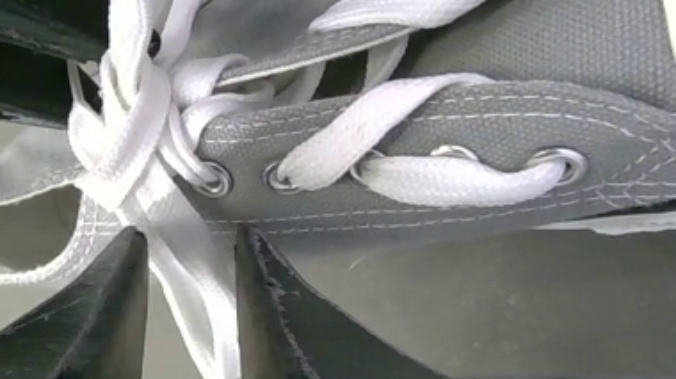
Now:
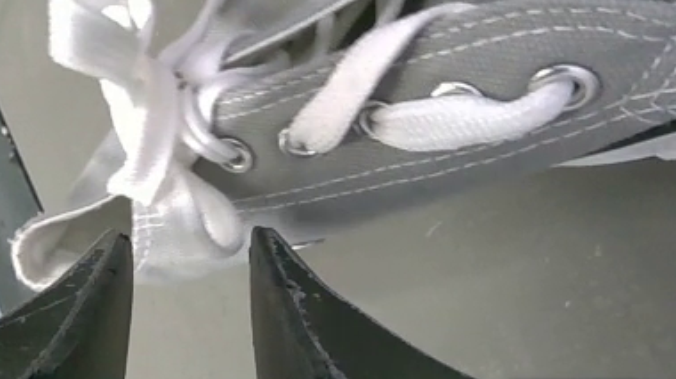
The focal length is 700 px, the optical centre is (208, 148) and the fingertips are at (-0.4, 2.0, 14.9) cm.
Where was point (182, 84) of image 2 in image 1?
[171, 100]
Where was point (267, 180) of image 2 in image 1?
[238, 207]
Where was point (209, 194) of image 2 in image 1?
[181, 212]
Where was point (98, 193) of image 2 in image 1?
[18, 188]
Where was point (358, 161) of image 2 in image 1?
[338, 201]
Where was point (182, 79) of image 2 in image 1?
[173, 95]
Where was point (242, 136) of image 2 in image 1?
[227, 162]
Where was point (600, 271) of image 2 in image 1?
[511, 318]
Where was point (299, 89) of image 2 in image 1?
[298, 127]
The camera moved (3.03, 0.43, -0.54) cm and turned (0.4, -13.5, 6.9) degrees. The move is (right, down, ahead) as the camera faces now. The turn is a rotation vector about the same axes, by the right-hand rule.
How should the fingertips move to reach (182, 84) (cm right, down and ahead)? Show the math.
Match in image 1: (171, 100)
Lens distortion: small
Without the rotation = (171, 100) rotated by (-0.4, 13.5, -6.9) degrees = (332, 99)
Shift in x = 332 - 182 = 150 px
Pixels from centre = 332 - 208 = 124 px
Depth = (focal length · move right - pixels from centre · move ahead) / shift = (700 · 3.03 - 124 · (-0.54)) / 150 = (2121 - (-66.96)) / 150 = 2187.96 / 150 = 14.6 cm
Right of the camera = (x - centre x) · depth / focal length = (182 - 208) · 14.6 / 700 = -0.5 cm
Down from the camera = (y - centre y) · depth / focal length = (84 - 148) · 14.6 / 700 = -1.3 cm
From the fingertips = (right, down, depth) - fingertips = (-0.5, -1.3, 14.6) - (-0.4, 2.0, 14.9) = (-0.1, -3.3, -0.3) cm
Between the fingers? no
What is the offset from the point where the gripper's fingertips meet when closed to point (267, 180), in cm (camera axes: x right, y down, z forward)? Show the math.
Match in image 1: (238, 207)
Lens distortion: small
Without the rotation = (238, 207) rotated by (-0.4, 13.5, -6.9) degrees = (415, 200)
Shift in x = 415 - 267 = 148 px
Pixels from centre = 415 - 208 = 207 px
Depth = (focal length · move right - pixels from centre · move ahead) / shift = (700 · 3.03 - 207 · (-0.54)) / 148 = (2121 - (-111.78)) / 148 = 2232.78 / 148 = 15.1 cm
Right of the camera = (x - centre x) · depth / focal length = (267 - 208) · 15.1 / 700 = 1.3 cm
Down from the camera = (y - centre y) · depth / focal length = (180 - 148) · 15.1 / 700 = 0.7 cm
From the fingertips = (right, down, depth) - fingertips = (1.3, 0.7, 15.1) - (-0.4, 2.0, 14.9) = (1.7, -1.3, 0.2) cm
Between the fingers? maybe
